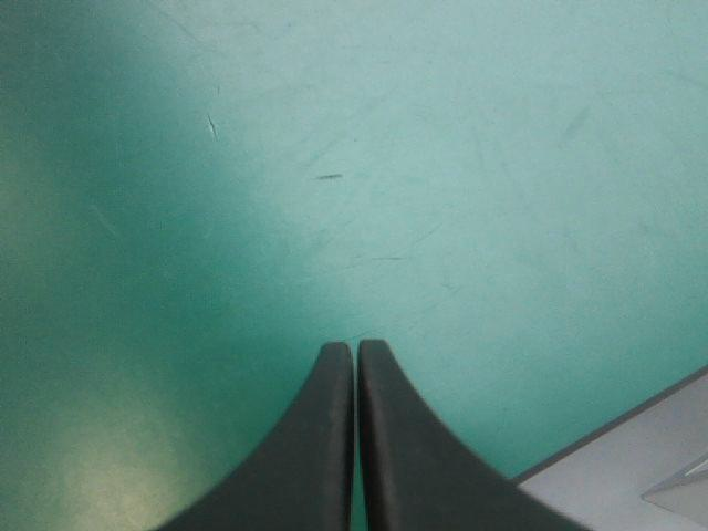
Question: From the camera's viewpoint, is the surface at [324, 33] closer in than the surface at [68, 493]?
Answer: No.

